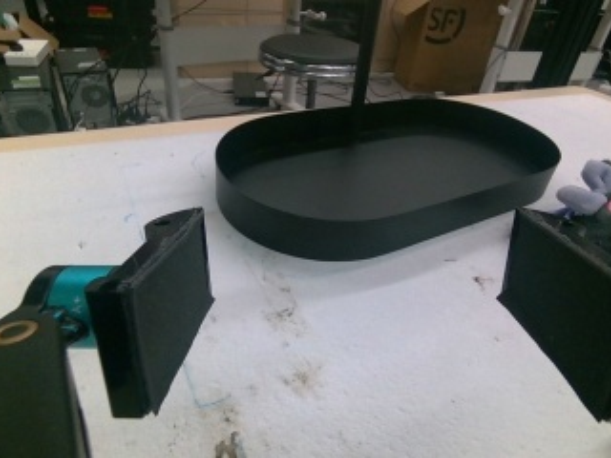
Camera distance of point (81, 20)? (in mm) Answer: Point (81, 20) sits about 2289 mm away.
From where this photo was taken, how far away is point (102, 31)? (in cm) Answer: 233.2 cm or so.
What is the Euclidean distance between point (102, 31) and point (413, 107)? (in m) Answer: Straight line: 2.487 m.
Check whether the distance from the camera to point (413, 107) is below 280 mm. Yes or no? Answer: no
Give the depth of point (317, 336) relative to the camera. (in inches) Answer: 8.0 in.
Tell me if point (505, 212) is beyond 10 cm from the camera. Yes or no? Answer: yes
